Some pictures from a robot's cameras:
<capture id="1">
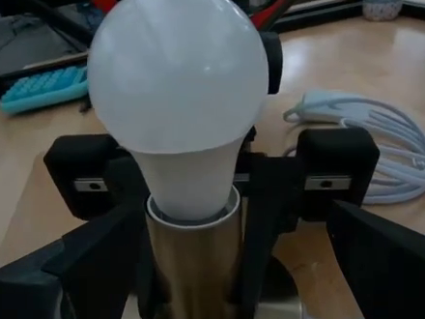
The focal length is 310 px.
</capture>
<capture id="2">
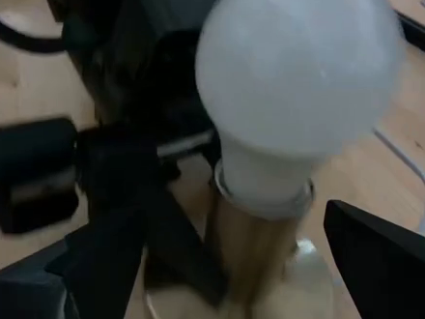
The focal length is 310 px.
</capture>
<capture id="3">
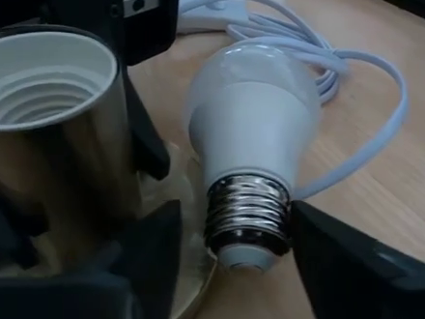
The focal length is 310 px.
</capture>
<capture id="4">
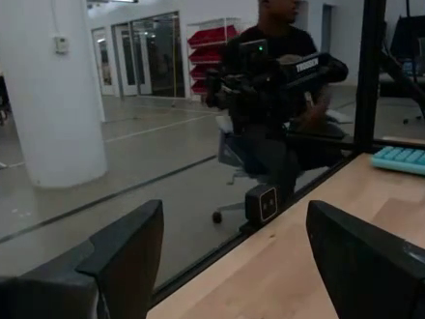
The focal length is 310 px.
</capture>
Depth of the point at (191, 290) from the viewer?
Roughly 34.6 cm
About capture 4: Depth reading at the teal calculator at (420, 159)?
Roughly 58.9 cm
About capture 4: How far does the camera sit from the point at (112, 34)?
Roughly 446.1 cm
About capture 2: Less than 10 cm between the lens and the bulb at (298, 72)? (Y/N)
Y
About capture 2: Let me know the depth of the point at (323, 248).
Roughly 20.5 cm
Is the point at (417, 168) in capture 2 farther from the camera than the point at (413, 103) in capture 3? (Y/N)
Y
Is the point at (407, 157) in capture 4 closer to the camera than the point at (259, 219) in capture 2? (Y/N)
N
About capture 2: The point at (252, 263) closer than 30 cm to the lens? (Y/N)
Y
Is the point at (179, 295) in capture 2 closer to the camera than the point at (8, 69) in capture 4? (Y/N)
Y
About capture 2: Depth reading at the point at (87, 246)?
Roughly 7.0 cm
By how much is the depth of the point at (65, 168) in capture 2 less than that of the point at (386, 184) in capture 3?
2.2 cm
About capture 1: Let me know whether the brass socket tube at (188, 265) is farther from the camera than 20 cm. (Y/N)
N
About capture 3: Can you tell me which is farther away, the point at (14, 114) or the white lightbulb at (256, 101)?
The white lightbulb at (256, 101)
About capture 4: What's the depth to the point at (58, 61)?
Roughly 186.7 cm
